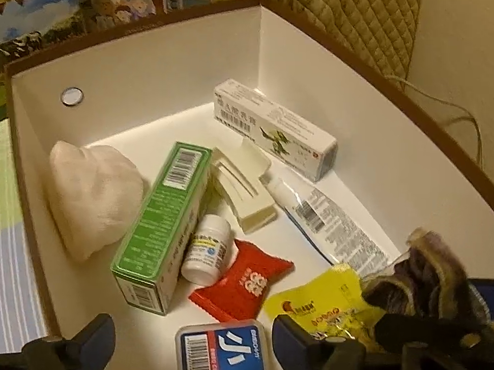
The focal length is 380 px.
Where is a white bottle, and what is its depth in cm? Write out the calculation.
Position in the image: (207, 252)
Opposite edges: (196, 284), (220, 216)
Apparent size = √((220 - 196)² + (284 - 216)²) = 72 px
True size ≈ 5.2 cm
Depth = focal length × true size / apparent size = 380 × 5.2 / 72 = 27.4 cm
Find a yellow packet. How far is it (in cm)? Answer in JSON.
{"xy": [321, 308], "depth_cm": 25.5}
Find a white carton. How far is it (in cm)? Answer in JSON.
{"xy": [273, 129], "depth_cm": 32.1}
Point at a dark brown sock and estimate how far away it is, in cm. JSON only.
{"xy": [428, 283], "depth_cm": 13.8}
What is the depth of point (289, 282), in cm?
27.6
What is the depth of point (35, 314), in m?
0.27
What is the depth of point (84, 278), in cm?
26.8
